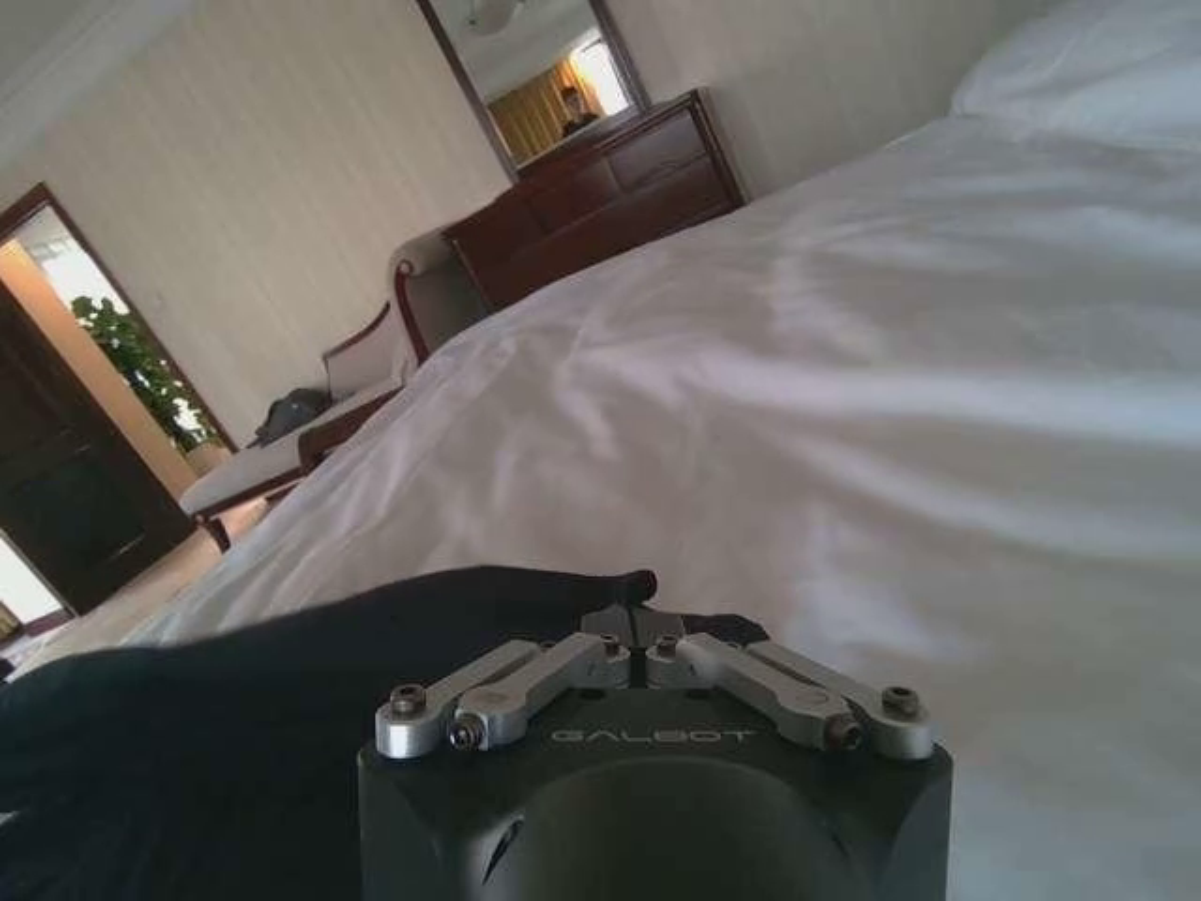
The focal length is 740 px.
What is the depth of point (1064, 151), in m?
0.663
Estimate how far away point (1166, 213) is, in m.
0.440
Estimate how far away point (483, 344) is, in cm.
132.9
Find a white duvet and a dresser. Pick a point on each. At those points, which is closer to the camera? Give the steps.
White duvet: pixel (882, 412), depth ≈ 40.4 cm
Dresser: pixel (640, 179), depth ≈ 280.0 cm
Depths: 40.4 < 280.0
Answer: white duvet
